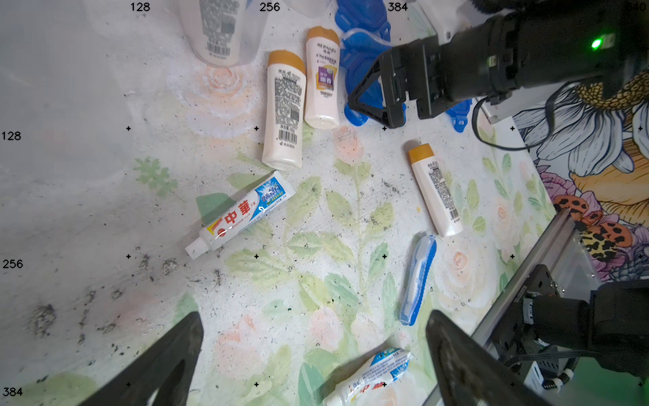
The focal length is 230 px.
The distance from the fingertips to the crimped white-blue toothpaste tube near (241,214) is 12.1 centimeters.
